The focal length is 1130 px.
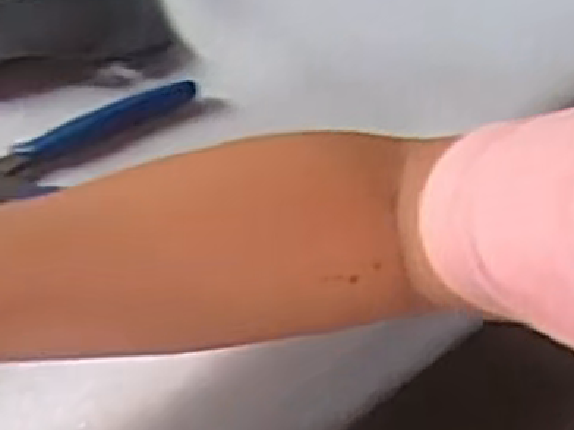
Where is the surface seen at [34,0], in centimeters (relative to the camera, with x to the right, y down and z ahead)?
(-12.1, -10.3, 53.0)

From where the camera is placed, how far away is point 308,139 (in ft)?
1.311

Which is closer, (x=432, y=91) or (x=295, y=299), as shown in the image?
(x=295, y=299)

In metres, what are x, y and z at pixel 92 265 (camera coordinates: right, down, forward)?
(-0.062, 0.016, 0.362)

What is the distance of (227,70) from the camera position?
533mm

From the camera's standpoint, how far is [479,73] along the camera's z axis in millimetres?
550

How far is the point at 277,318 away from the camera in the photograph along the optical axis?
0.389 meters

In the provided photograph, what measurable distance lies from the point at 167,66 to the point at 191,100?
2.6cm

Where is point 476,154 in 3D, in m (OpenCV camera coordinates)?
(0.059, -0.019, 0.363)

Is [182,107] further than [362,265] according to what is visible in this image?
Yes

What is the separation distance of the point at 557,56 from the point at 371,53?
8.7 cm

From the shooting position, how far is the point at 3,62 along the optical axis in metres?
0.507

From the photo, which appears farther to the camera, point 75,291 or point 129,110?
point 129,110

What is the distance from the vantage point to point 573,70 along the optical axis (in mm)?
551

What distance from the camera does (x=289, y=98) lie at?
531 mm

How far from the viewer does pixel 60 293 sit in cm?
35.9

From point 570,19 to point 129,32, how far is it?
0.214 m

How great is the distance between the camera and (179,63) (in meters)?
0.531

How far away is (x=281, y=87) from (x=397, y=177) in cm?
15.6

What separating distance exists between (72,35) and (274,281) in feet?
0.654
